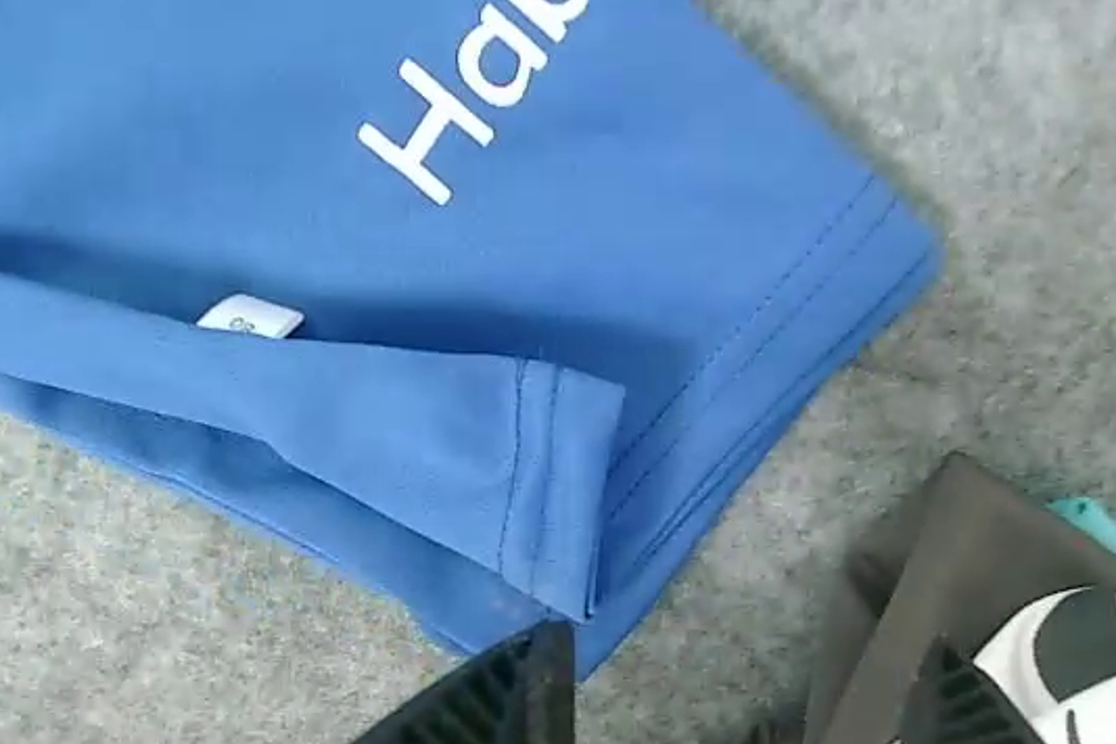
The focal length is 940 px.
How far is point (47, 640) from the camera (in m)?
0.221
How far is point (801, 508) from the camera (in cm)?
21.7
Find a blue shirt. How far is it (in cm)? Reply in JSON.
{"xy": [577, 258], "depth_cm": 18.7}
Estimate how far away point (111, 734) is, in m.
0.231
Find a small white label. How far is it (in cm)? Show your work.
Position in the image: (243, 314)
Opposite edges: (212, 309), (301, 323)
Apparent size = sqrt((301 - 212)^2 + (323 - 309)^2) = 90 px
Real size: about 1.7 cm
Depth = focal length * real size / apparent size = 940 * 1.7 / 90 = 17.8 cm
